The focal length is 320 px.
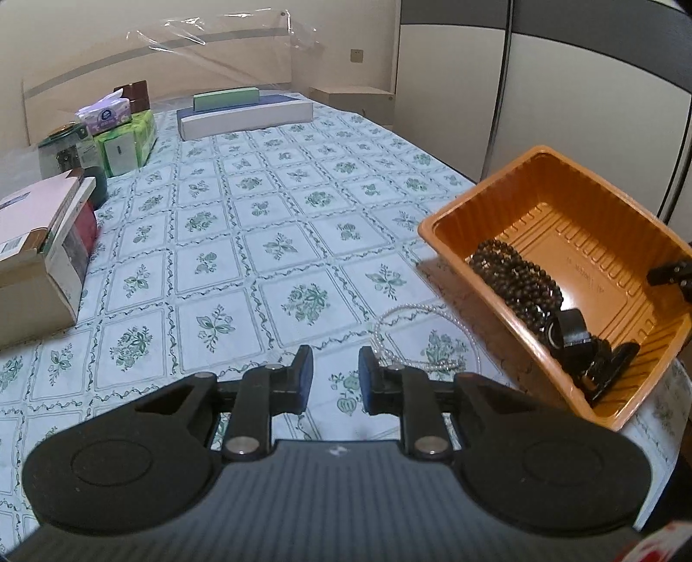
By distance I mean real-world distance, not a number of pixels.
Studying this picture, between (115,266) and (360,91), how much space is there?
65.37 inches

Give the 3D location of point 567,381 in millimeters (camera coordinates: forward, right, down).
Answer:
(178, 165, 77)

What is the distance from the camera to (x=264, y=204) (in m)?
0.448

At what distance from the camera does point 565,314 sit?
0.667ft

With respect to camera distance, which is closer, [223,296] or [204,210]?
[223,296]

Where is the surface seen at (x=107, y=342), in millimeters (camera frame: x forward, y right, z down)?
(246, -218, 65)

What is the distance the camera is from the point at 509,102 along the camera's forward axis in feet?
3.695

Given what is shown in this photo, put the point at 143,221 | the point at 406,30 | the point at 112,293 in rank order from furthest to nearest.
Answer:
the point at 406,30 → the point at 143,221 → the point at 112,293

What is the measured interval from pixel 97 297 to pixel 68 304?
4.3cm

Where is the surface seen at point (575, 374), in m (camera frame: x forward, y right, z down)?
(0.186, 0.180, 0.076)

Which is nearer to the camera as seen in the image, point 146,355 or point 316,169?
point 146,355

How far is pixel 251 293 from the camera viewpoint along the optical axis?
1.000 feet

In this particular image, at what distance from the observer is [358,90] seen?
5.301ft

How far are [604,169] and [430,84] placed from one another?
1094mm

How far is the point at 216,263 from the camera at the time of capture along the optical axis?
33.9cm

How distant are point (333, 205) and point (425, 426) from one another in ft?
1.325

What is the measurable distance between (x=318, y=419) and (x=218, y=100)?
2.859 feet

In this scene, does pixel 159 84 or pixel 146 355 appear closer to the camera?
pixel 146 355

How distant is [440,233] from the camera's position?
320mm

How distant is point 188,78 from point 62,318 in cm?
160.2

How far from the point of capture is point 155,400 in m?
0.074

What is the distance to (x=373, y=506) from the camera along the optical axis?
0.142ft

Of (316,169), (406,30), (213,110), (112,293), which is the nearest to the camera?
(112,293)
